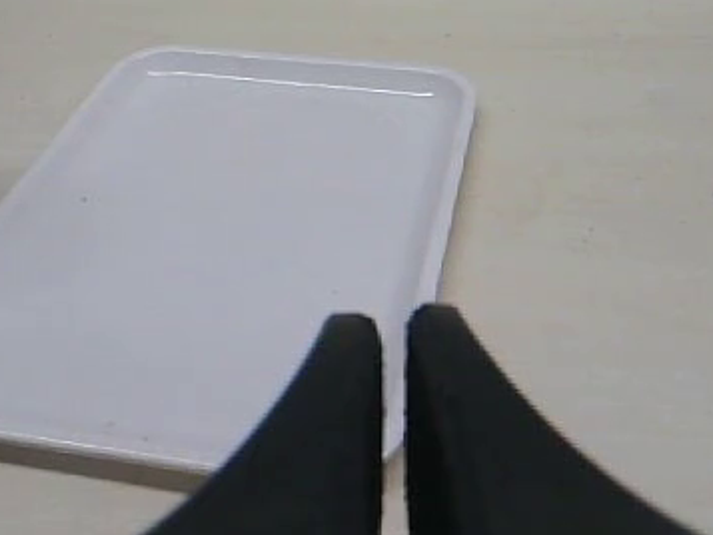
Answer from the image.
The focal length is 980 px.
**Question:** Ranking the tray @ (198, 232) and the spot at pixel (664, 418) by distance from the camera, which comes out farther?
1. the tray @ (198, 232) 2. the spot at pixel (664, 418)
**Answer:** 1

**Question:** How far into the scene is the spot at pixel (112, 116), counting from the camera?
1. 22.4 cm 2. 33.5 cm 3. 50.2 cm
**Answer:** 3

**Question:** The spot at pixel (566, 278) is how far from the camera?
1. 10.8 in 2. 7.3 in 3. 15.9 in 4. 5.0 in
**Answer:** 3

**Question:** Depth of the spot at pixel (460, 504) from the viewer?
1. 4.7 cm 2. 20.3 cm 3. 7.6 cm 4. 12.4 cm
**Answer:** 3

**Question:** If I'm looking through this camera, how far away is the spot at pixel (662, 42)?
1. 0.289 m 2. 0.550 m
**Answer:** 2

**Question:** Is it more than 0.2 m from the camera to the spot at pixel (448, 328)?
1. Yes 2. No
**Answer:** 2

